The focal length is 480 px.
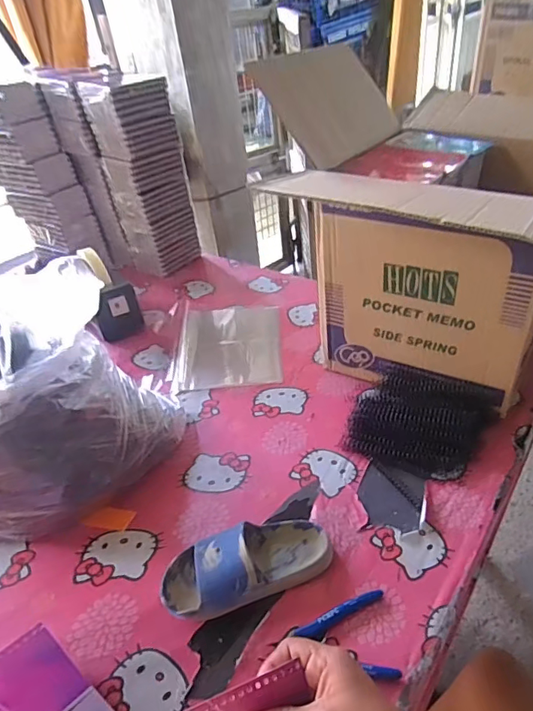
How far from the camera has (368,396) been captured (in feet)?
2.223

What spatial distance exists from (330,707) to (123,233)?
1065 millimetres

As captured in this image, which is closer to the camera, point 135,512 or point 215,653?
point 215,653

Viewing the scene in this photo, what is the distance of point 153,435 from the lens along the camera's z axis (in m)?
0.635

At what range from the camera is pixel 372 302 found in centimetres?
68.6

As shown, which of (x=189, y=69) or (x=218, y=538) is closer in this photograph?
(x=218, y=538)

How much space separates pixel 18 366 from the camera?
508 mm

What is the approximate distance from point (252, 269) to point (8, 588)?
0.815 m

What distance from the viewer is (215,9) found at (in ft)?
6.354

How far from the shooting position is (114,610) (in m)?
0.482

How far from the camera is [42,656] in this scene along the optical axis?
36.3 cm

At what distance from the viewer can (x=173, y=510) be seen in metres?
0.587

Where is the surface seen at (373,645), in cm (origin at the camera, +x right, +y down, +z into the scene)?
(10.1, 27.9, 40.6)

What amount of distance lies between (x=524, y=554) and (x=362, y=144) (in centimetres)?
127.5

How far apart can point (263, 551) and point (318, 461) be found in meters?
0.163

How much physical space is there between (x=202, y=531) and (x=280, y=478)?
0.119m

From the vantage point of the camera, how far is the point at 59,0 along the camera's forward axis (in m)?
2.234

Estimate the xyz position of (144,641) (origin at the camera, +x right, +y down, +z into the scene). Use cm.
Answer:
(-12.0, 28.2, 44.7)

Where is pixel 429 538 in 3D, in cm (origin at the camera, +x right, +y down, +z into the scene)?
(18.6, 21.0, 49.9)

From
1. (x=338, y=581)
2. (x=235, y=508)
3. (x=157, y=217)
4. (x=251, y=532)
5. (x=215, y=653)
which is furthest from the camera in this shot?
(x=157, y=217)

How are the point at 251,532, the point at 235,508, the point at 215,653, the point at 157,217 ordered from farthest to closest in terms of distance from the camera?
the point at 157,217
the point at 235,508
the point at 251,532
the point at 215,653

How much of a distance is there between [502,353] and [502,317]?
50 mm

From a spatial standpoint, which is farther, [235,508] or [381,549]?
[235,508]
